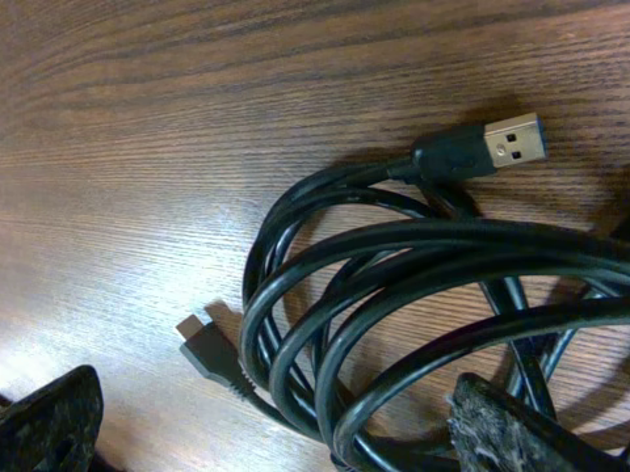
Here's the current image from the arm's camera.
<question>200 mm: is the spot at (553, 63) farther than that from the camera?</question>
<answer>no</answer>
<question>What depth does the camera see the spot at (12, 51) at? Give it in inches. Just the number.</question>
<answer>9.3</answer>
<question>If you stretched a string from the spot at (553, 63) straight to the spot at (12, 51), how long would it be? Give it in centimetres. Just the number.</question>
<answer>27.6</answer>
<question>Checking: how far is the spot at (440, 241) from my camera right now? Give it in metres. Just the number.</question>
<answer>0.094</answer>
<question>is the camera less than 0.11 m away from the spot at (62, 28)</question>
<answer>no</answer>
